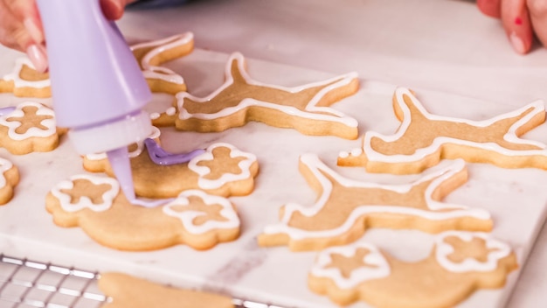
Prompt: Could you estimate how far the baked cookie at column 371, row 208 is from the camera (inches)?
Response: ~20.1 inches

